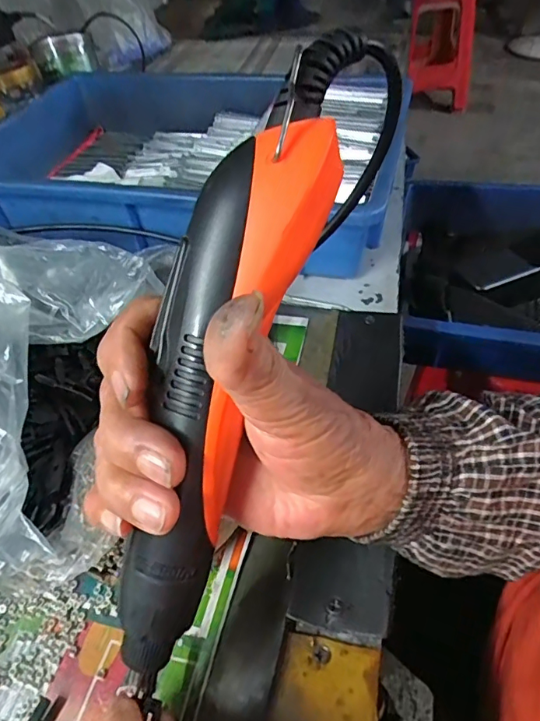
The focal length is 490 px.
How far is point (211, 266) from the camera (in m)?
0.155
